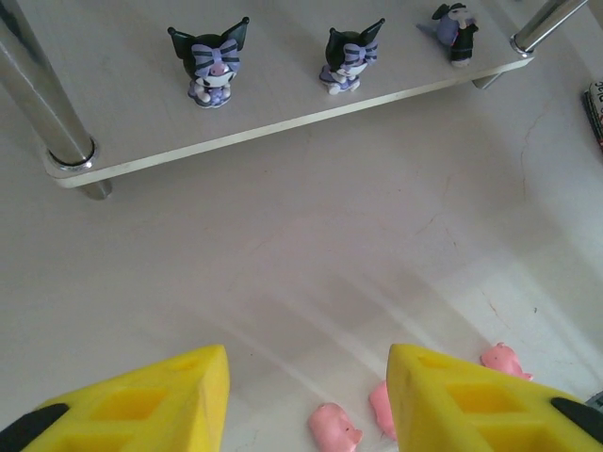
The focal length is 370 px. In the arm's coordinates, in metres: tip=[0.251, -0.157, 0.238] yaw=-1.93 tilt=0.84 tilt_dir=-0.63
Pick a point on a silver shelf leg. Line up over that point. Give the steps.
Silver shelf leg: pixel (30, 80)
Going straight down, the gripper lands at: (229, 361)
Offset right in the image ≈ -0.115 m
Offset up in the image ≈ 0.126 m
Image right, in the arm's axes = (cos(yaw), sin(yaw)) = (cos(-1.93), sin(-1.93)) = (-0.352, -0.936)
Image up, in the arm's axes = (-sin(yaw), cos(yaw)) = (0.936, -0.352)
Move = offset right × image right + offset up × image up = -0.115 × (-0.352, -0.936) + 0.126 × (0.936, -0.352) = (0.158, 0.063) m
Target = tip + move = (0.251, -0.157) + (0.158, 0.063) = (0.409, -0.094) m
Distance to move = √(0.158² + 0.063²) = 0.170 m
Lined up to begin with (within 0.02 m)? 0.170 ≥ 0.02, so no
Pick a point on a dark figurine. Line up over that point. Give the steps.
Dark figurine: pixel (208, 56)
Going straight down, the gripper lands at: (229, 361)
Offset right in the image ≈ -0.035 m
Offset up in the image ≈ 0.184 m
Image right, in the arm's axes = (cos(yaw), sin(yaw)) = (cos(-1.93), sin(-1.93)) = (-0.352, -0.936)
Image up, in the arm's axes = (-sin(yaw), cos(yaw)) = (0.936, -0.352)
Move = offset right × image right + offset up × image up = -0.035 × (-0.352, -0.936) + 0.184 × (0.936, -0.352) = (0.185, -0.032) m
Target = tip + move = (0.251, -0.157) + (0.185, -0.032) = (0.436, -0.189) m
Distance to move = √(0.185² + (-0.032)²) = 0.188 m
Lined up to begin with (within 0.02 m)? 0.188 ≥ 0.02, so no
